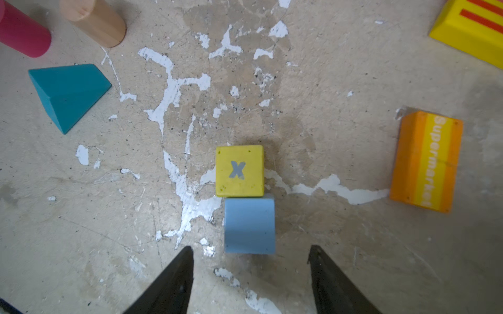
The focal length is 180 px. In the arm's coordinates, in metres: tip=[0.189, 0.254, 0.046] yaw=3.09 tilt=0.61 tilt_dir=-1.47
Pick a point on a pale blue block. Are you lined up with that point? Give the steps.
Pale blue block: pixel (250, 226)
Where the gripper would land if lowered straight down: (250, 249)
Error right in the image ≈ 0.000 m
Error up in the image ≈ 0.013 m
Image right, in the arm's axes = (cos(yaw), sin(yaw)) = (cos(3.09), sin(3.09)) = (-0.999, 0.052)
Image up, in the arm's axes = (-sin(yaw), cos(yaw)) = (-0.052, -0.999)
Move = error right × image right + error up × image up = 0.000 × (-0.999, 0.052) + 0.013 × (-0.052, -0.999) = (-0.001, -0.013) m
Goal = tip + move = (0.189, 0.254) + (-0.001, -0.013) = (0.188, 0.241) m
Distance to move = √((-0.001)² + (-0.013)²) = 0.013 m
Lined up (within 0.02 m)? 0.013 < 0.02, so yes
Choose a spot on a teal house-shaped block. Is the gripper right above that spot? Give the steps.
Teal house-shaped block: pixel (69, 94)
Where the gripper would land if lowered straight down: (250, 249)
Error right in the image ≈ -0.138 m
Error up in the image ≈ 0.100 m
Image right, in the arm's axes = (cos(yaw), sin(yaw)) = (cos(3.09), sin(3.09)) = (-0.999, 0.052)
Image up, in the arm's axes = (-sin(yaw), cos(yaw)) = (-0.052, -0.999)
Move = error right × image right + error up × image up = -0.138 × (-0.999, 0.052) + 0.100 × (-0.052, -0.999) = (0.133, -0.107) m
Goal = tip + move = (0.189, 0.254) + (0.133, -0.107) = (0.322, 0.147) m
Distance to move = √(0.133² + (-0.107)²) = 0.171 m
Lined up (within 0.02 m)? 0.171 ≥ 0.02, so no
